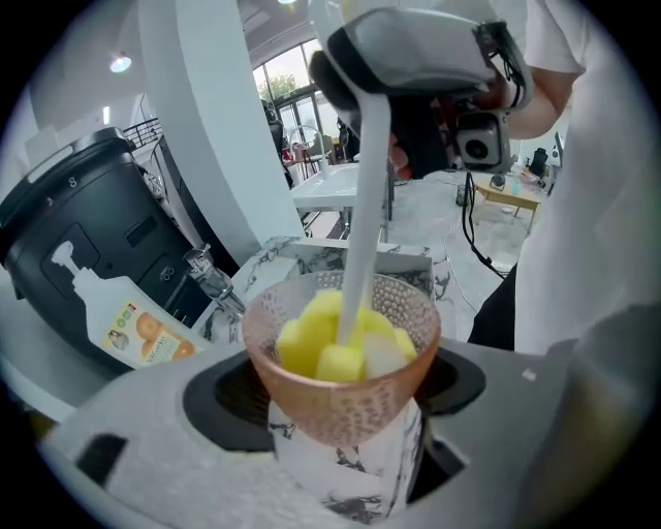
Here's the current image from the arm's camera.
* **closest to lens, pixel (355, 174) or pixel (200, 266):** pixel (200, 266)
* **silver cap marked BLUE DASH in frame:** no
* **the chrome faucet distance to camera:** 201mm
